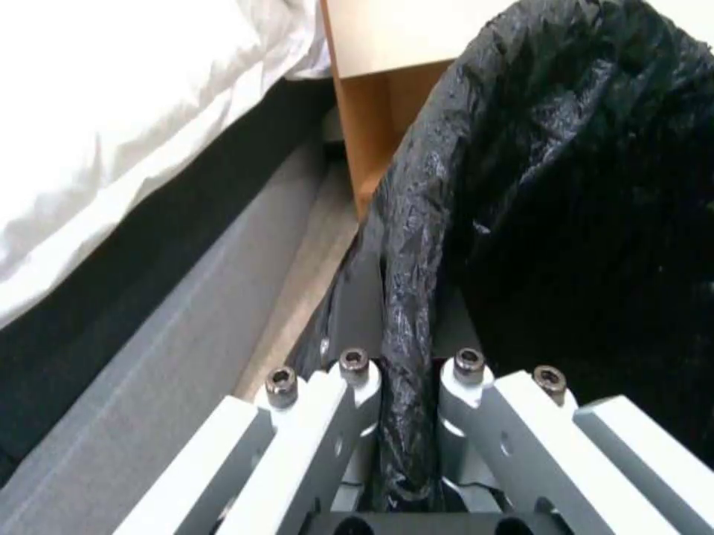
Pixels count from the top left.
(1) In this picture, how far from the camera is the spot at (x=208, y=344)?
(A) 28.6 centimeters (B) 59.1 centimeters
Solution: (B)
(2) Range to the spot at (x=306, y=242)?
(A) 93.6 centimeters (B) 51.2 centimeters
Solution: (A)
(3) Which is nearer to the camera, would you say: the spot at (x=590, y=267) or the spot at (x=690, y=98)?
(A) the spot at (x=590, y=267) (B) the spot at (x=690, y=98)
Solution: (B)
(4) Determine whether the spot at (x=491, y=459) or the spot at (x=564, y=223) is closer to the camera.
(A) the spot at (x=491, y=459) (B) the spot at (x=564, y=223)
Solution: (A)
(5) For the log: distance between the spot at (x=491, y=459) and the spot at (x=157, y=401)?
(A) 53.3 centimeters (B) 37.4 centimeters
Solution: (A)
